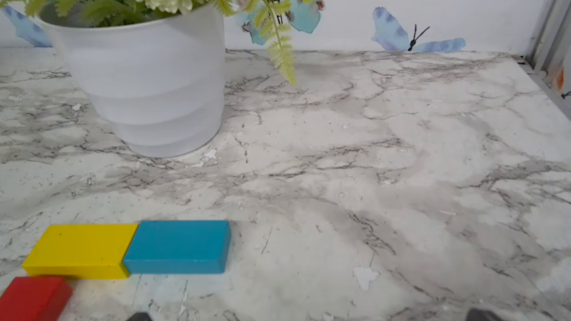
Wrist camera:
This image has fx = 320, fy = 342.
Question: How far from the white flower pot at [149, 69] is the light-blue block at [174, 247]? Answer in cm. Just the number.
Answer: 11.2

Question: Longest visible extent of the light-blue block at [174, 247]? Answer in cm. Just the number.
Answer: 6.3

Question: Please report the distance between the lens and the white flower pot at [149, 69]. Answer in cm. Just the number.
Answer: 21.9

